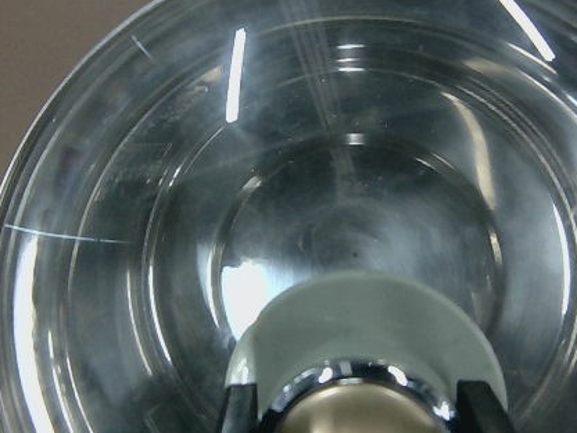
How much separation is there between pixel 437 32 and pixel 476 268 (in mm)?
119

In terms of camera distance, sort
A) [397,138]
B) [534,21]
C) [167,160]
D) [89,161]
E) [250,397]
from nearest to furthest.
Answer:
1. [250,397]
2. [534,21]
3. [89,161]
4. [167,160]
5. [397,138]

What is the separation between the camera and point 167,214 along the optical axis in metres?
0.269

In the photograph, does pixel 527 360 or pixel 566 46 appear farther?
pixel 527 360

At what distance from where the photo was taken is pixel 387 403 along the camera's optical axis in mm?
137

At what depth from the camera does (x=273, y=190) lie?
28.8 centimetres

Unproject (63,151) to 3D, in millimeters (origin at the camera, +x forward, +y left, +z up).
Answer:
(208, 72, 21)

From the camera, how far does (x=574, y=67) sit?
0.193 m

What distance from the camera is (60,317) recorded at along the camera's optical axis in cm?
22.8

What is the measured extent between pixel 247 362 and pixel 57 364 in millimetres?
96

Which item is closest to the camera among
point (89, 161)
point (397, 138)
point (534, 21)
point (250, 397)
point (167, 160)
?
point (250, 397)

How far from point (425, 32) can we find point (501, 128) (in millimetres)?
60

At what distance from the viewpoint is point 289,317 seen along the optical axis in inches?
6.41

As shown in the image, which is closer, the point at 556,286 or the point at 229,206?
the point at 556,286

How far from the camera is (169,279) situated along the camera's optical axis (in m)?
0.278

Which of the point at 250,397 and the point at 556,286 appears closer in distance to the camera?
the point at 250,397

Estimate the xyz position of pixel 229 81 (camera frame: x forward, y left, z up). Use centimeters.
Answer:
(23.4, 2.2, 5.0)

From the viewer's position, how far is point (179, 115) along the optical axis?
236 millimetres

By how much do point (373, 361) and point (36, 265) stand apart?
5.05 inches

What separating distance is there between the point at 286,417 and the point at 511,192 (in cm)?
16.7

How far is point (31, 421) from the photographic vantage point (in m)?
0.220

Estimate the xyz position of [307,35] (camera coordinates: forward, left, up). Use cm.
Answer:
(22.1, -0.7, 6.3)

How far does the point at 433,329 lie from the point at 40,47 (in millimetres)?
274
